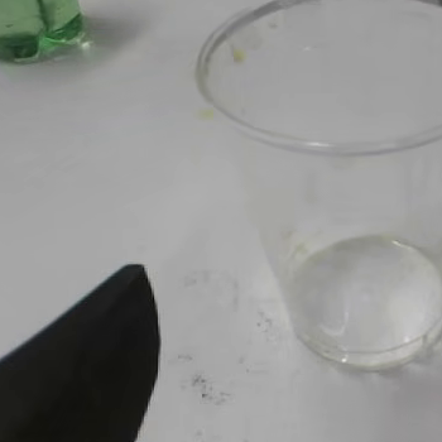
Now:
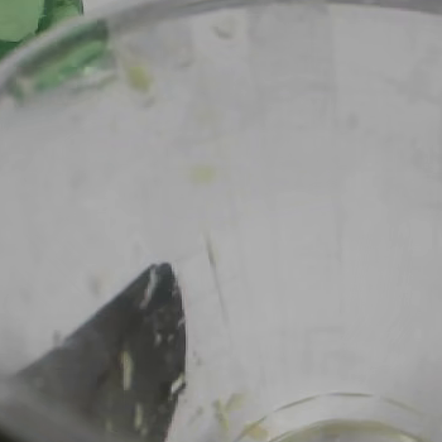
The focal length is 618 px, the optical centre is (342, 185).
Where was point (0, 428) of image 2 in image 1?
on the gripper
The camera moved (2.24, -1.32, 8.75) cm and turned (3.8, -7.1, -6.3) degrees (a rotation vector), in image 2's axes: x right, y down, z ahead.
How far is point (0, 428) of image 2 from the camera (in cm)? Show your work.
Match in image 1: it moves with the camera, so can't triangulate
Depth by eye ≈ 7.0 cm
